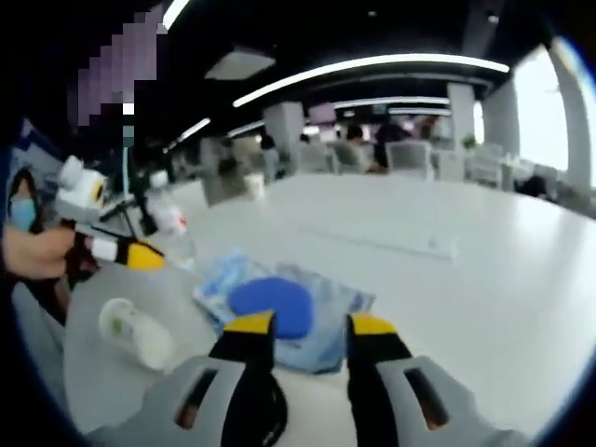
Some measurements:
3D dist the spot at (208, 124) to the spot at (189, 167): 1.2 meters
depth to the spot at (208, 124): 4.0 meters
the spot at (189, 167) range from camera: 4.2 meters
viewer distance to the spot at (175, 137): 3.7 meters
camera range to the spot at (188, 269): 0.3 meters
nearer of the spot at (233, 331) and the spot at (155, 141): the spot at (233, 331)
